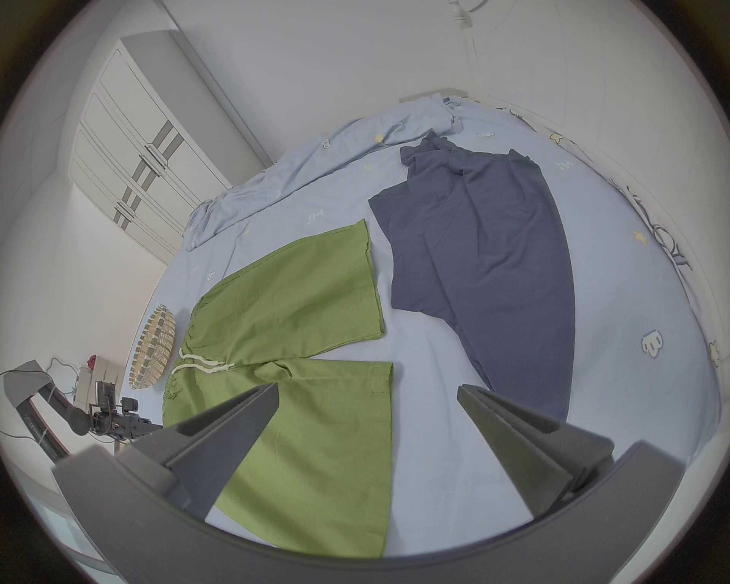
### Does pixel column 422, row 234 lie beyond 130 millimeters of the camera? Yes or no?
yes

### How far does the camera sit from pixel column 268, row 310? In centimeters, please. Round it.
approximately 30 centimeters

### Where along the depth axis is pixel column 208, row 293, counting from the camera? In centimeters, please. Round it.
approximately 44 centimeters

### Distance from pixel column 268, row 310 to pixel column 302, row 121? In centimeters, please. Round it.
approximately 160 centimeters

